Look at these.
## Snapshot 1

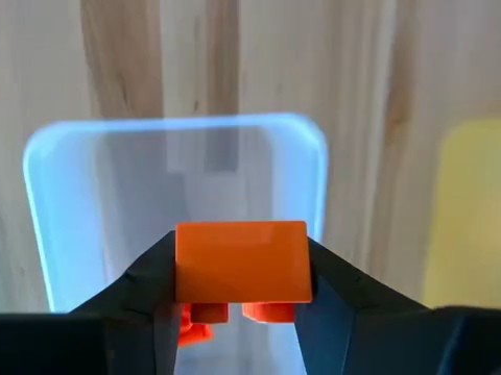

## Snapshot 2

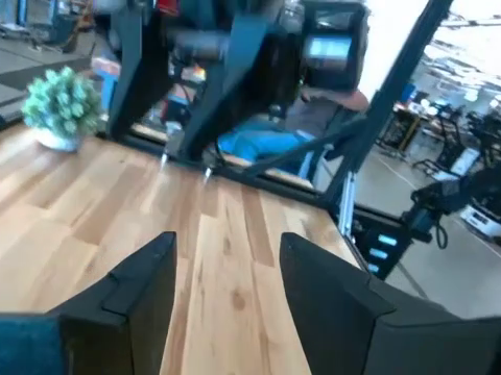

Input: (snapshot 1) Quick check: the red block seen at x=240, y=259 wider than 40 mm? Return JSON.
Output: {"value": false}
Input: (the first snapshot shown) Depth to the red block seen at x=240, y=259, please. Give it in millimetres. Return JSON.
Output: {"value_mm": 80}
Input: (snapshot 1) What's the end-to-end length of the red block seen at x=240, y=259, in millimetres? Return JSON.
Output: {"value_mm": 31}
